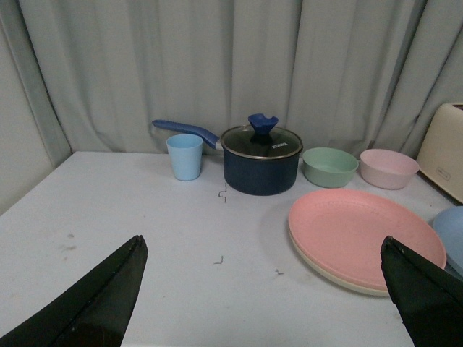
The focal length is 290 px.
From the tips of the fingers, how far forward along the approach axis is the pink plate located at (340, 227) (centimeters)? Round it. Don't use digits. Thirty centimetres
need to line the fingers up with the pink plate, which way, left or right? Right
